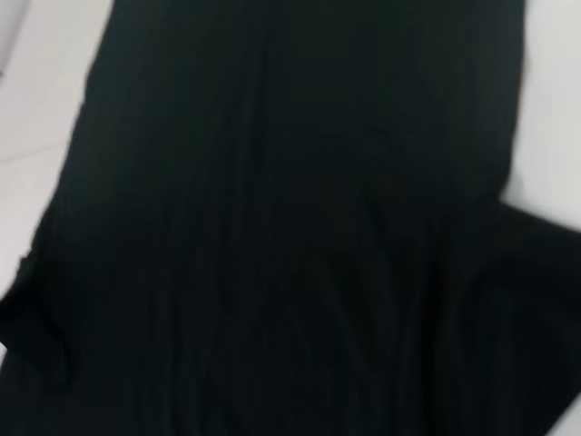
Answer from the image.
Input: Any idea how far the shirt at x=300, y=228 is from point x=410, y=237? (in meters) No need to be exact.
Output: ~0.09 meters.
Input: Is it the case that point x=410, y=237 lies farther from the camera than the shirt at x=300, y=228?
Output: No.
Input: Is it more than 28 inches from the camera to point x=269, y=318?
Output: No.
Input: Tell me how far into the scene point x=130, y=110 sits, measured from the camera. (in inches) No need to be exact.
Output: ~23 inches.
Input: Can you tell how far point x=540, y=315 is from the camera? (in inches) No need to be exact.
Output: ~11 inches.
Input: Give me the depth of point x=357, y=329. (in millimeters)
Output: ~336 millimeters.
